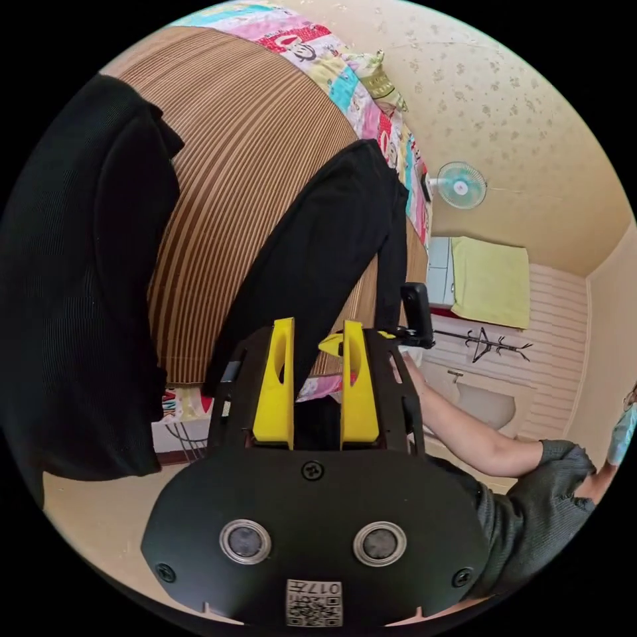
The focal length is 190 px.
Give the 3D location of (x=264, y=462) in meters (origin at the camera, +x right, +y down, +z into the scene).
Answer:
(-0.018, 0.042, 0.047)

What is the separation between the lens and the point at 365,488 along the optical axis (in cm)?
4.1

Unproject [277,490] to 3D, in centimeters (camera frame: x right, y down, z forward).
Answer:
(-1.3, 4.7, 4.0)

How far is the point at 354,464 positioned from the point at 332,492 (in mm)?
11

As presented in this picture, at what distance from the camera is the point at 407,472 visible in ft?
0.144

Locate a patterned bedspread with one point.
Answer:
[371,113]

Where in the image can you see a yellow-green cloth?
[488, 279]

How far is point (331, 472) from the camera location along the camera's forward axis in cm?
4.6

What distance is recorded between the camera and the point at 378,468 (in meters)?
0.046

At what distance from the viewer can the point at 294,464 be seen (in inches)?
1.87

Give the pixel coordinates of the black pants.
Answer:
[331, 239]

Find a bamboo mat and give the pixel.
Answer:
[252,133]

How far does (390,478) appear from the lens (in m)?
0.043

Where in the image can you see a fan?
[459,185]

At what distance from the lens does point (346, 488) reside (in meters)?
0.041

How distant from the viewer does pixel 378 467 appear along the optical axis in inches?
1.82
